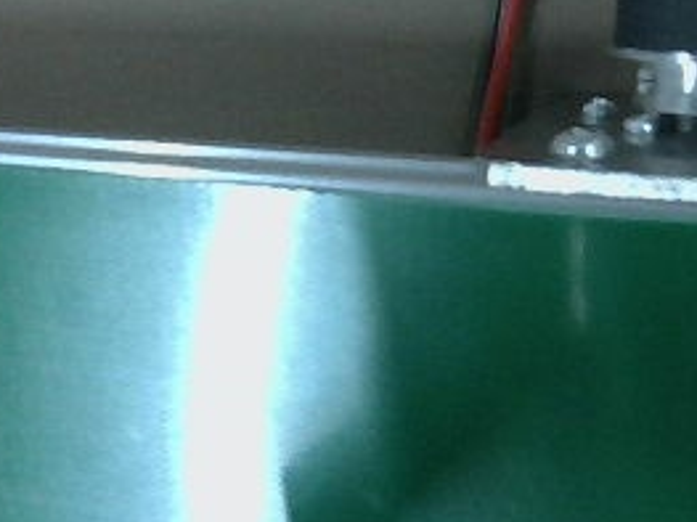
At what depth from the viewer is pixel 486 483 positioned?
0.499 ft

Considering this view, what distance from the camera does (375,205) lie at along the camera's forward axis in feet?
0.481

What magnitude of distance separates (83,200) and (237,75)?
6.9 centimetres

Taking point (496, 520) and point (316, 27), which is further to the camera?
point (316, 27)

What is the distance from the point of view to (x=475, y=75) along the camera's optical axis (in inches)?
8.18

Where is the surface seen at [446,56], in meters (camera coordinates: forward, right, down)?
(0.209, 0.017, -0.035)

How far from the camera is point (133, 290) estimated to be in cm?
16.0

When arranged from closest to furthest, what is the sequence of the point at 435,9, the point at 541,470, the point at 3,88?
the point at 541,470
the point at 435,9
the point at 3,88

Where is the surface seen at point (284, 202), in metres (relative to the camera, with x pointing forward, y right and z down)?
(0.150, -0.008, -0.007)

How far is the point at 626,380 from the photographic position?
143 mm

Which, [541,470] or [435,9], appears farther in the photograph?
[435,9]

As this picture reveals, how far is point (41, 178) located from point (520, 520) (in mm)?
75

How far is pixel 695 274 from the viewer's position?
0.137 meters

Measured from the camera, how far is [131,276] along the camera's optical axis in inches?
6.29

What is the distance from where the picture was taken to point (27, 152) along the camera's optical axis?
0.162 m

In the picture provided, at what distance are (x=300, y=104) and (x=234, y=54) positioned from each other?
0.015m

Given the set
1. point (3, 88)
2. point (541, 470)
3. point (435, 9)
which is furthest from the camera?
point (3, 88)

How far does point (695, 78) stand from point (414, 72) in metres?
0.065

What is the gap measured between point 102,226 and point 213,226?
0.016 metres

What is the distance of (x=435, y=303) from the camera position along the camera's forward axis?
0.148 metres

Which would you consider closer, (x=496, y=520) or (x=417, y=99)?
(x=496, y=520)

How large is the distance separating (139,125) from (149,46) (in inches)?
0.59

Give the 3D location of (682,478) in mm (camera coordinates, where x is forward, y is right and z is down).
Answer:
(144, 40, 26)
